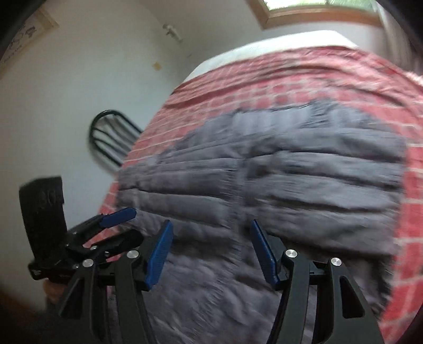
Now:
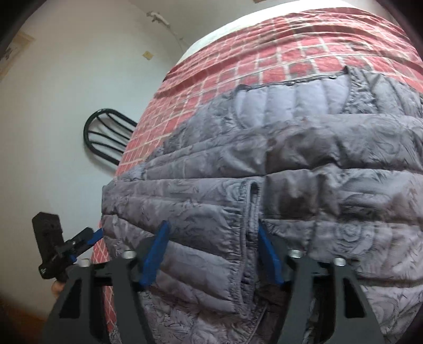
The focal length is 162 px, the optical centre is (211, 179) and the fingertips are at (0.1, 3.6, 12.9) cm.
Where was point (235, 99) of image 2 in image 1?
[233, 118]
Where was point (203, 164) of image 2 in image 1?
[210, 154]
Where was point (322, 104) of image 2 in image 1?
[289, 124]
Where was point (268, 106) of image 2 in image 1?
[255, 123]
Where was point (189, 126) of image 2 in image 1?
[198, 133]
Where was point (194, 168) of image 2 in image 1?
[204, 156]
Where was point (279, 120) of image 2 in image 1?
[261, 131]
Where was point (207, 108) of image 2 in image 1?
[213, 122]
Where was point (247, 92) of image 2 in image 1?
[243, 114]
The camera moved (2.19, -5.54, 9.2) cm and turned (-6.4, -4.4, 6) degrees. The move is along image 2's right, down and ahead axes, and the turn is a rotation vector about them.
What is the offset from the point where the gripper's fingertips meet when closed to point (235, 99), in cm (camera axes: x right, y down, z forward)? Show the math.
Match in image 1: (233, 118)
Lens distortion: small
Without the rotation = (233, 118) rotated by (6.4, 4.4, -6) degrees = (239, 93)
Parallax in y = 93 − 99 = -6 px, too small to triangulate
Estimated depth ≈ 21.9 cm
Right of the camera ≈ 3.5 cm
Down from the camera ≈ -11.9 cm
Offset = (right, down, depth) − fingertips = (3.5, -11.9, 21.9) − (0.1, 3.6, 12.9) = (3.4, -15.5, 9.0) cm
If I closed now, would that point be between the fingertips? no
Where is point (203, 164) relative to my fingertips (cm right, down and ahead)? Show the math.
Match in image 1: (210, 154)
Lens distortion: small
Without the rotation = (210, 154) rotated by (6.4, 4.4, -6) degrees = (219, 135)
Parallax in y = 135 − 164 = -29 px
Pixels from centre = 135 − 179 = -44 px
Depth = (focal length × move down − pixels from centre × move ahead) ÷ parallax = (162 × (-5.54) − (-44) × 9.2) ÷ (-29) = (-897.48 − (-404.8)) ÷ (-29) = -492.68 ÷ (-29) = 17.0 cm
Right of the camera = (x − centre x) × depth ÷ focal length = (203 − 211) × 17.0 ÷ 162 = -0.8 cm
Down from the camera = (y − centre y) × depth ÷ focal length = (164 − 179) × 17.0 ÷ 162 = -1.6 cm
Offset = (right, down, depth) − fingertips = (-0.8, -1.6, 17.0) − (0.1, 3.6, 12.9) = (-0.9, -5.2, 4.1) cm
If I closed now, would that point be between the fingertips? no
